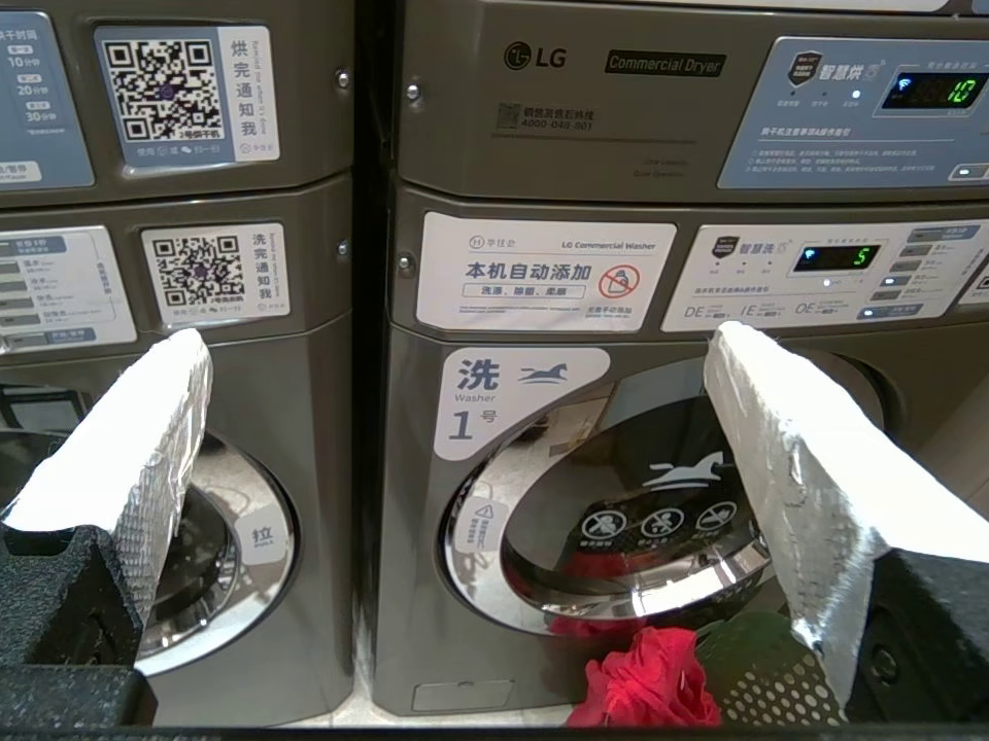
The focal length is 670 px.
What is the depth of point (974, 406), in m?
0.781
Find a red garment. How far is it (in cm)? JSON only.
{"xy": [647, 680], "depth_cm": 89.8}
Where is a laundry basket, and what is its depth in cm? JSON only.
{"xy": [766, 685], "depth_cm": 103.9}
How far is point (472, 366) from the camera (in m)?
0.588
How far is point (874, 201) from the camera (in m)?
0.505
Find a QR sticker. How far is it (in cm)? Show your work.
Location: (162, 70)
Endpoints: (114, 94), (218, 85)
Size in the image = √((218 − 114)² + (94 − 85)²) = 104 px
Actual size ≈ 6.2 cm
Distance = focal length × actual size ÷ size in the image = 670 × 6.2 ÷ 104 = 39.9 cm
